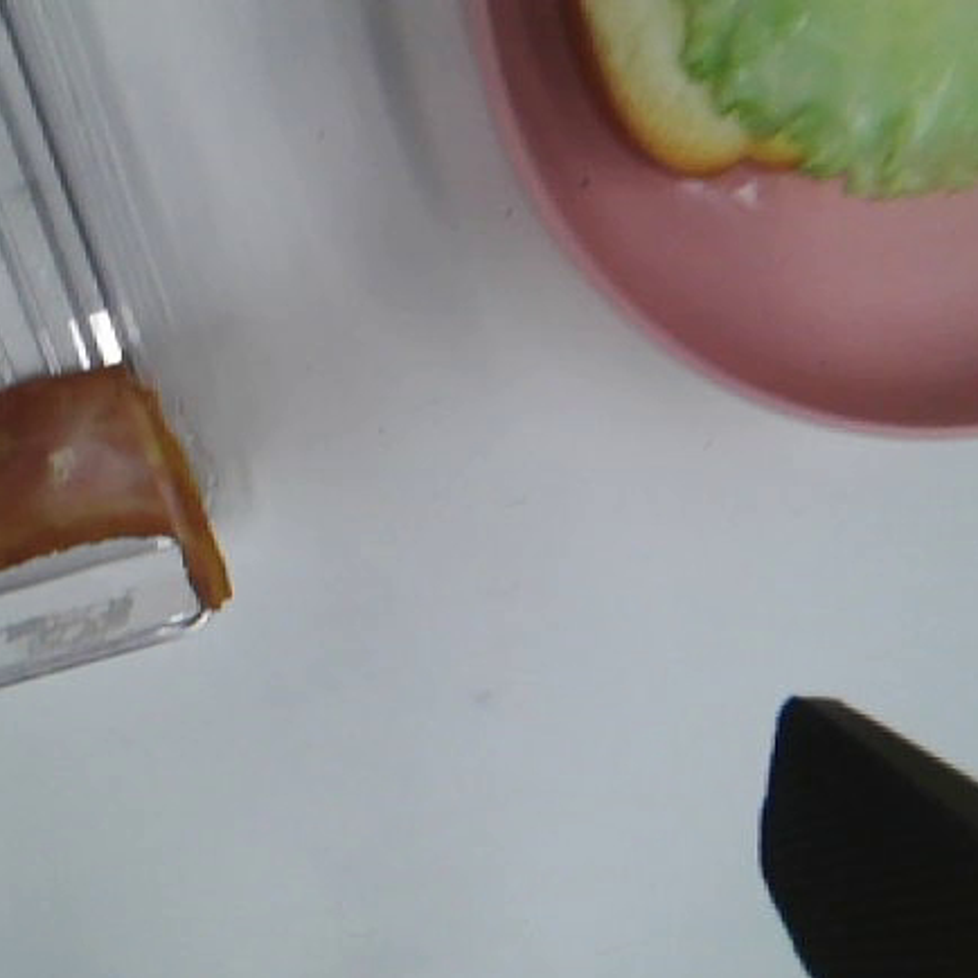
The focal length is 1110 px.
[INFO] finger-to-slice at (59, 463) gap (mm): 165
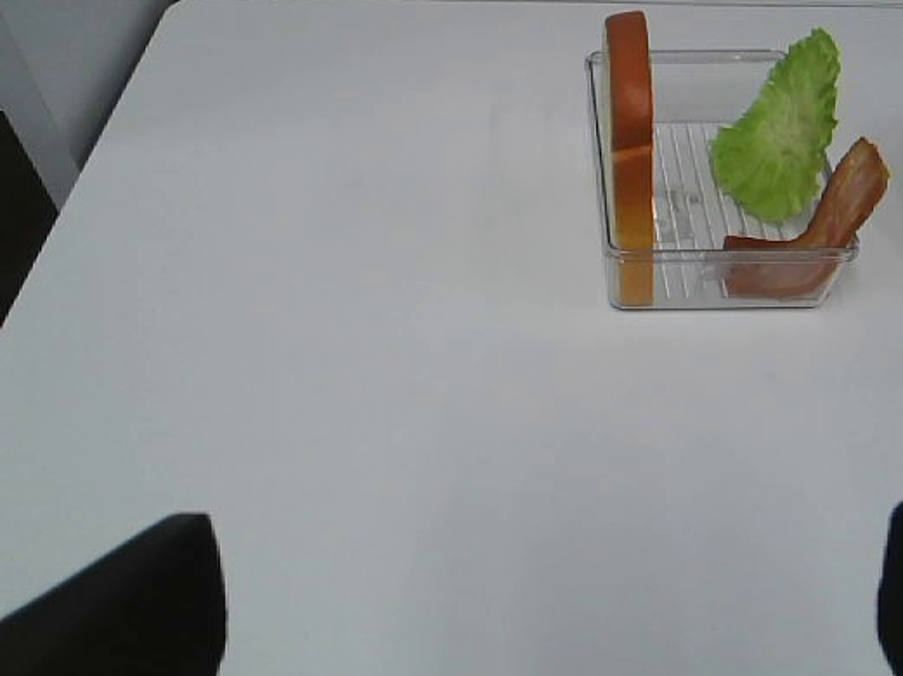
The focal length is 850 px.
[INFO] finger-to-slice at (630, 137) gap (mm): 317
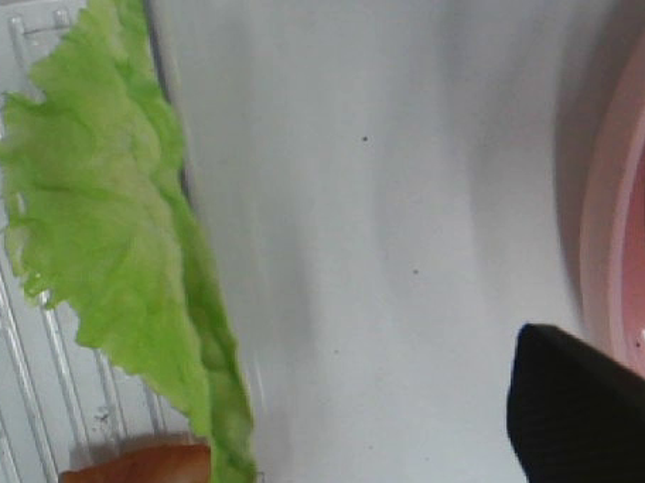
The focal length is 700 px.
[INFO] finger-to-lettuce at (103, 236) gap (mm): 63
